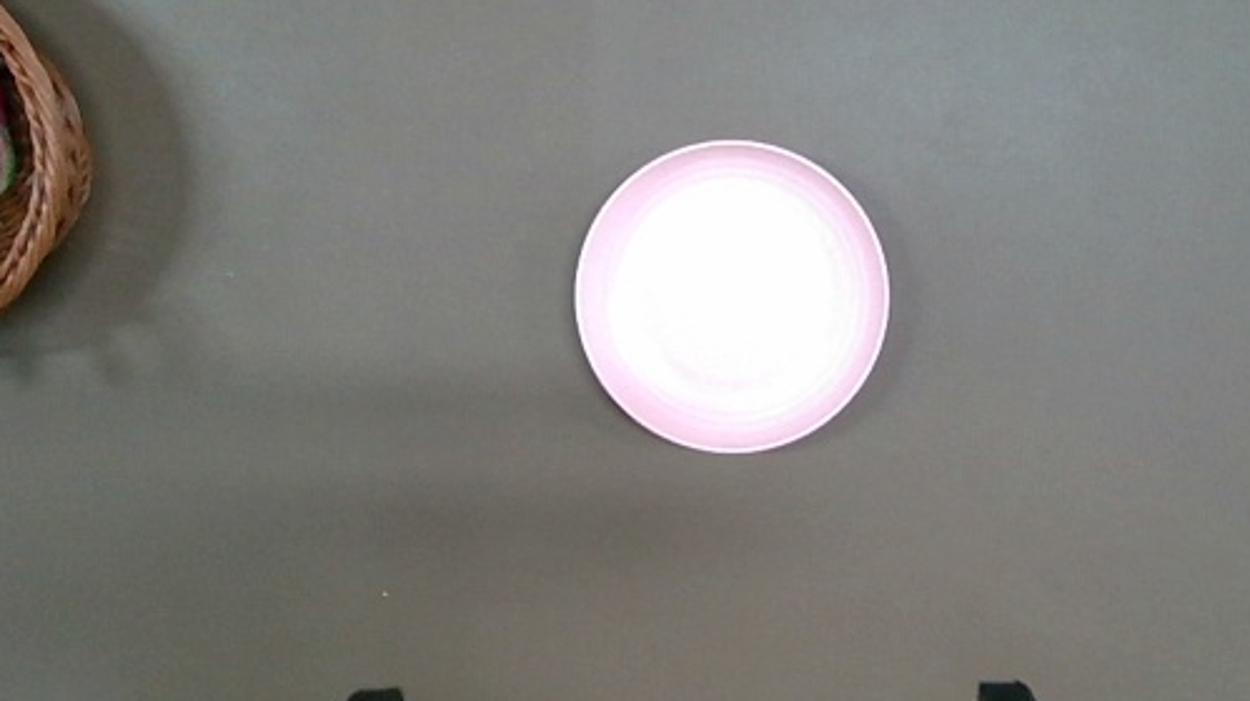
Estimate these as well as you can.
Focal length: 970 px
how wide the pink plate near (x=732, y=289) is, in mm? 195 millimetres wide.
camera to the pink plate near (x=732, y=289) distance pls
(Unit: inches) Its depth is about 24.4 inches.
